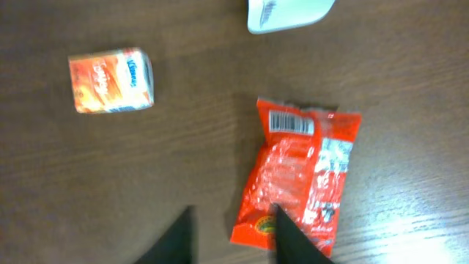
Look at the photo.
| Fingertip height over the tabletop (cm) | 17.1 |
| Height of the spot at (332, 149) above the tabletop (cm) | 3.7 |
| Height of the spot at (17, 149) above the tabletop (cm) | 0.0 |
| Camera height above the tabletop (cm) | 26.6 |
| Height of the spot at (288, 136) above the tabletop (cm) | 3.6 |
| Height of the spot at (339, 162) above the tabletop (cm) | 3.7 |
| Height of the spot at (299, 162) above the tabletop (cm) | 3.7 |
